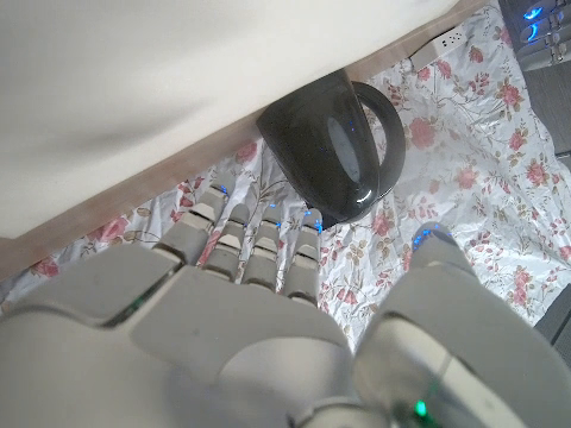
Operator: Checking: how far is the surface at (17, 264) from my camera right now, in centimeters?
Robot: 35.6 cm.
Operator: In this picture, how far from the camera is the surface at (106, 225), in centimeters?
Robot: 44.8 cm.
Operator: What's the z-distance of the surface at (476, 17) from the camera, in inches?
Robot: 30.9 in.
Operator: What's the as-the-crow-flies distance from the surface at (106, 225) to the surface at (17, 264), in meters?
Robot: 0.120 m.
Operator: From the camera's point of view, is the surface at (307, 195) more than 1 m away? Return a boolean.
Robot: False
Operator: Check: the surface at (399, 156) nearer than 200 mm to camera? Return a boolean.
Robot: False
